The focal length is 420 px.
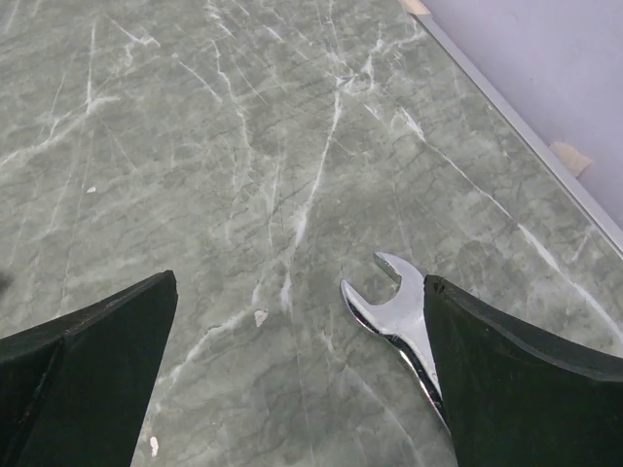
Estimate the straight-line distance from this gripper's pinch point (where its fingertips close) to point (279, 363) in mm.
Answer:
73

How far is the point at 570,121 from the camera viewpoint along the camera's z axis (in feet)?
0.929

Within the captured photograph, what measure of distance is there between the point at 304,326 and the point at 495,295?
0.103m

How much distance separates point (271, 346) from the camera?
0.210 metres

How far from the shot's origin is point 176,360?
0.678ft

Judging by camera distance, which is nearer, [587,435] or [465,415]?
[587,435]

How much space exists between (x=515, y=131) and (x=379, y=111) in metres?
0.092

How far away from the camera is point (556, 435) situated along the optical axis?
67 millimetres

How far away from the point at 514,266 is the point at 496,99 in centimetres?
13.2

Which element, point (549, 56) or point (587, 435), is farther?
point (549, 56)

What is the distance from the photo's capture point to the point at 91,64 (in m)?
0.315

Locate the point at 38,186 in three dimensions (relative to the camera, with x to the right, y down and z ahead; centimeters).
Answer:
(-16.9, -2.9, 25.9)

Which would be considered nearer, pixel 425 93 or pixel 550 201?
pixel 550 201

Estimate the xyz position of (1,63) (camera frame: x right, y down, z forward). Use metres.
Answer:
(-0.234, -0.128, 0.315)

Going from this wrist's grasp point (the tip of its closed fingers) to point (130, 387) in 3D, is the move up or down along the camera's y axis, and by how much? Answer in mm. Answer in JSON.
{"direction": "down", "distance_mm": 24}

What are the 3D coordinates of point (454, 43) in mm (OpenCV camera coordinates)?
(123, -164, 361)

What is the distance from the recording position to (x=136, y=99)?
0.296 metres

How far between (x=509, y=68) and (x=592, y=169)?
9.8cm

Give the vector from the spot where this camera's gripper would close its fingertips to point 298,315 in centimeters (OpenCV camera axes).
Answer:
(-0.2, 2.4, 6.9)

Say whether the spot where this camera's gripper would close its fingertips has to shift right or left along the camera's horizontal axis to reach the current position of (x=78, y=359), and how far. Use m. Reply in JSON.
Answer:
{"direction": "left", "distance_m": 0.044}

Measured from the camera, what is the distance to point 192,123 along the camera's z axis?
11.22 inches

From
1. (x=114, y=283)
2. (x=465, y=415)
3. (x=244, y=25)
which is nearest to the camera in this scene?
(x=465, y=415)

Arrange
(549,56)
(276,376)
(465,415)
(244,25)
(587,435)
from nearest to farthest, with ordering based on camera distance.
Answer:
(587,435)
(465,415)
(276,376)
(549,56)
(244,25)

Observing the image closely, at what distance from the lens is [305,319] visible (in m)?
0.217

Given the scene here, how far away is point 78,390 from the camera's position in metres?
0.089

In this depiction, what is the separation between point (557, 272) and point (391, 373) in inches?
4.32

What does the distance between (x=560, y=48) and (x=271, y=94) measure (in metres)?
0.194
